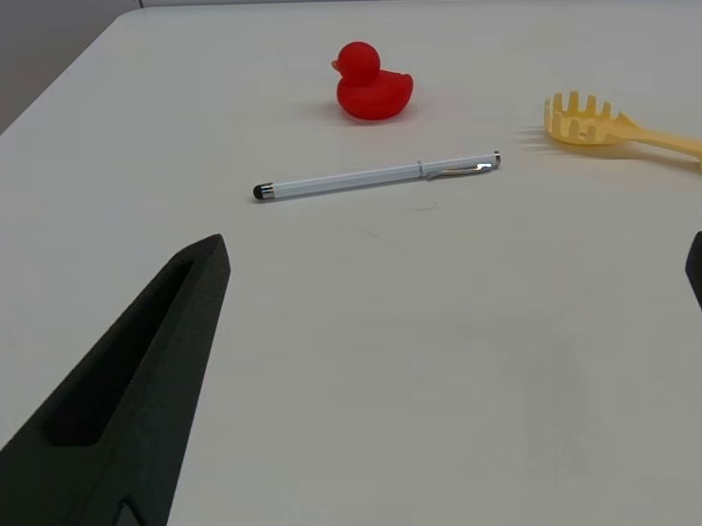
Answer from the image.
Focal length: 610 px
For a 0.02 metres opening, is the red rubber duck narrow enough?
no
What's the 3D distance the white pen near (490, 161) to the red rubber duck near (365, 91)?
0.098 metres
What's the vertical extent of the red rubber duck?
0.041 metres
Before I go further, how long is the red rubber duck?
0.052 metres
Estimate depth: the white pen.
0.354 metres
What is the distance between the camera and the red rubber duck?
0.389 metres
